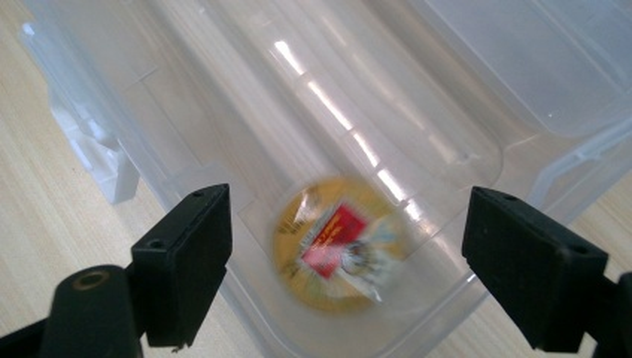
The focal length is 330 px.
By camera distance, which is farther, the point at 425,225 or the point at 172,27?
the point at 172,27

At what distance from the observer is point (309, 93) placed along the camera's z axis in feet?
0.775

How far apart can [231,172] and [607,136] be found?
0.885ft

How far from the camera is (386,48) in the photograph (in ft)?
0.805

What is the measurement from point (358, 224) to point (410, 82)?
11.3 cm

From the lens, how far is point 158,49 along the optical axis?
242 mm

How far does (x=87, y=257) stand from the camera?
0.683 ft

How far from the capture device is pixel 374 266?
0.211 m

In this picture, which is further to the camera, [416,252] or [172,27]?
[172,27]

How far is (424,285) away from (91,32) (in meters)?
0.302

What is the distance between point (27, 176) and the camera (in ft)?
0.718

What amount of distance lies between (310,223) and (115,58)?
0.190m

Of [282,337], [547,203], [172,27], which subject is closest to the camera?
[282,337]

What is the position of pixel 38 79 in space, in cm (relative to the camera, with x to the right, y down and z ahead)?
(-20.2, -7.2, 23.5)

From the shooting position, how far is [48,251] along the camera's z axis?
0.684 feet

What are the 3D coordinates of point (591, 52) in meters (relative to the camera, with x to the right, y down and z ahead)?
(0.211, -0.096, 0.247)

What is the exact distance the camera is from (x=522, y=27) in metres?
0.251
